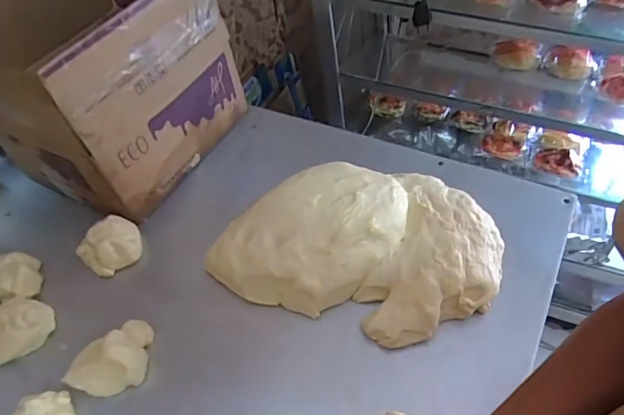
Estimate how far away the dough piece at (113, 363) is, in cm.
63.7
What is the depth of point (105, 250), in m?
0.72
